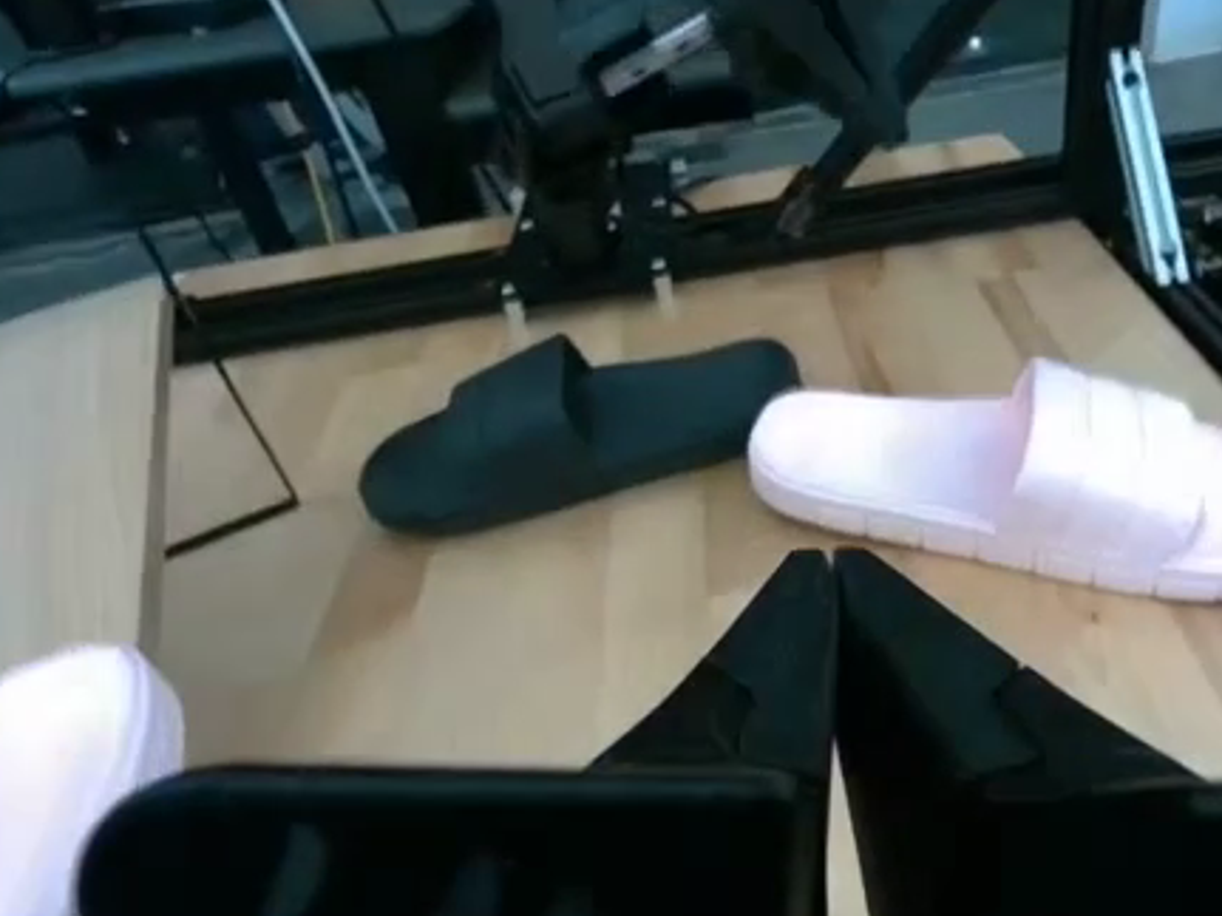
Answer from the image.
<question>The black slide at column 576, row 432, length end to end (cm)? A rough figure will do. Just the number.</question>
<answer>24</answer>
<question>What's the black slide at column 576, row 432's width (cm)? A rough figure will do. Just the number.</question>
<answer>9</answer>
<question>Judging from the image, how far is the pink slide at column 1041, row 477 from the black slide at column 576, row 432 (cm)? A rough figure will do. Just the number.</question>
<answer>22</answer>
